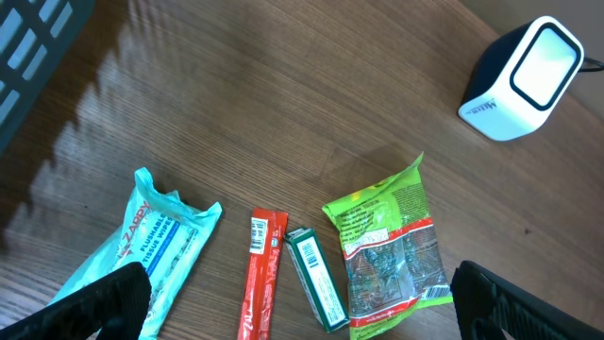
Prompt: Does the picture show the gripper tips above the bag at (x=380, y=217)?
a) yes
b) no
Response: b

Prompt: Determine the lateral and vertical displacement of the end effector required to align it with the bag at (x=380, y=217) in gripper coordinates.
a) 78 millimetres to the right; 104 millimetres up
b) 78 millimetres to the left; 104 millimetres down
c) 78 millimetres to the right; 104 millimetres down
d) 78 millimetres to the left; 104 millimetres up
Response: c

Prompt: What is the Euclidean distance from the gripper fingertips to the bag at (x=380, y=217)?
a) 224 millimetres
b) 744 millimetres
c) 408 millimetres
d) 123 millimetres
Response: a

